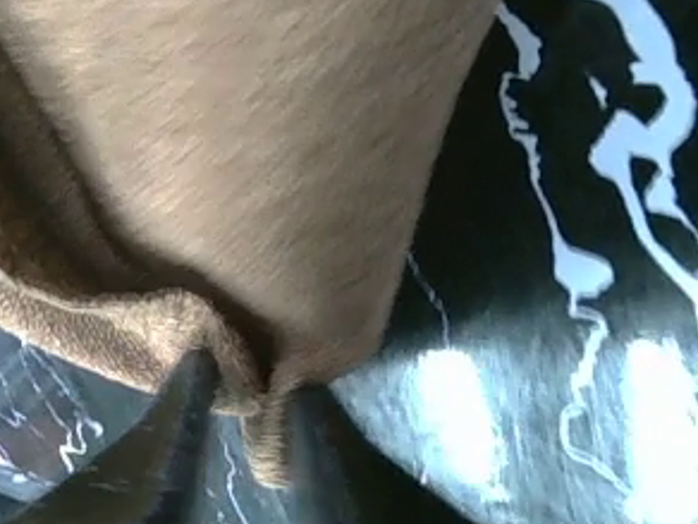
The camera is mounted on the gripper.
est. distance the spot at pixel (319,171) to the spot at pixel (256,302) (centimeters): 2.5
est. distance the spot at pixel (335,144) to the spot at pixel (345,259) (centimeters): 1.7
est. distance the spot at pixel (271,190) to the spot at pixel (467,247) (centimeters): 2.6
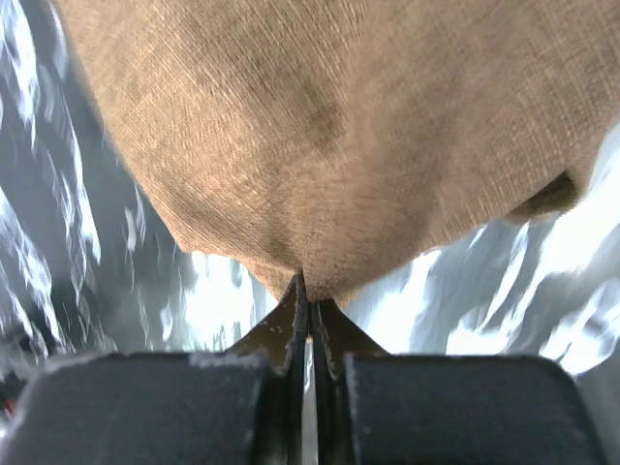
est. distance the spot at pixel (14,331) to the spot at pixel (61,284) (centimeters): 11.8
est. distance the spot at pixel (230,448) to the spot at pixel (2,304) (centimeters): 37.6
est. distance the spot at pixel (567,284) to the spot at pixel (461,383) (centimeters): 14.8
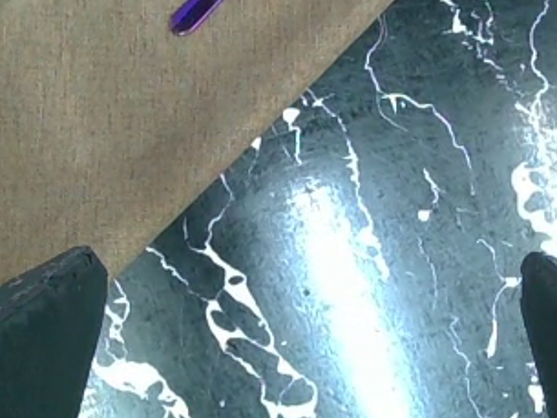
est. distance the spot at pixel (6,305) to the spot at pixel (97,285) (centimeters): 3.9
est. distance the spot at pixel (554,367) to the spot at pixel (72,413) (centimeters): 8.8
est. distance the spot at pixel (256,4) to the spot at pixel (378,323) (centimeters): 16.5
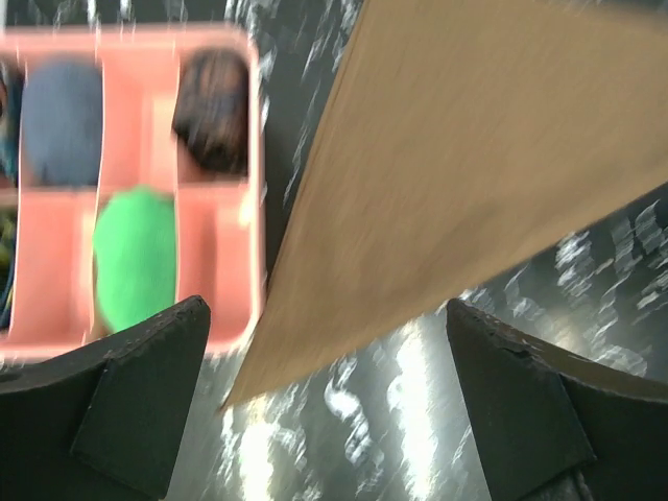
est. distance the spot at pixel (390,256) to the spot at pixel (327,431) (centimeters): 16.3
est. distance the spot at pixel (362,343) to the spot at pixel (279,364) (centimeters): 7.5
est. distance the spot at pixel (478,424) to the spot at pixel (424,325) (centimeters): 24.6
